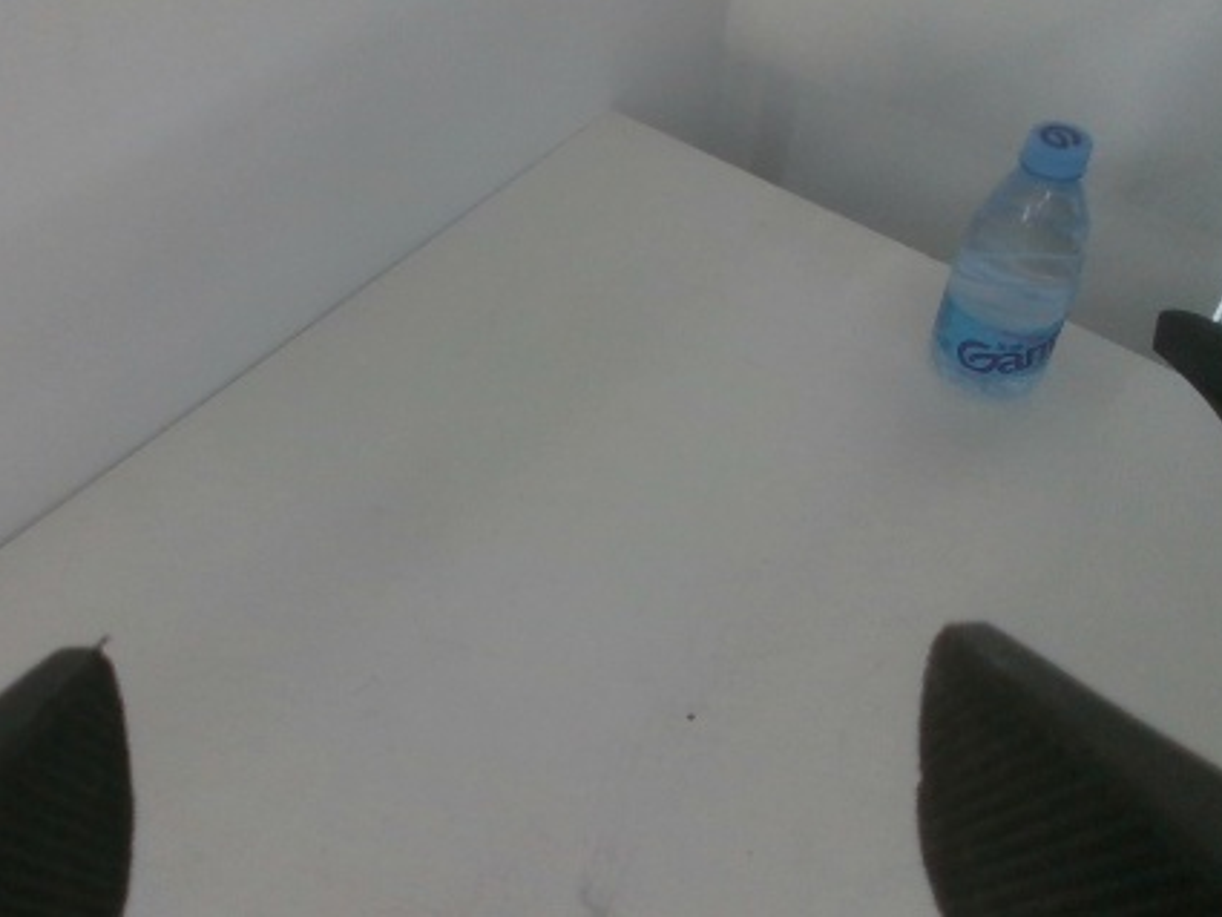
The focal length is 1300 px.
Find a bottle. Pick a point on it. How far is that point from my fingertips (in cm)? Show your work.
Where the fingertips would meet: pixel (532, 718), depth ≈ 11.9 cm
Bottle: pixel (1016, 268), depth ≈ 66.8 cm
Forward = object depth − fingertip depth = 66.8 − 11.9 = 54.9 cm
Right of the fingertips ≈ 26.5 cm
Down from the fingertips ≈ -9.9 cm
Straight-line distance = √(forward² + right² + down²) = √(54.9² + 26.5² + (-9.9)²) = 61.8 cm
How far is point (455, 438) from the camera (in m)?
0.754
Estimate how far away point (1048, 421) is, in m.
0.736
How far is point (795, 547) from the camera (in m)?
0.689
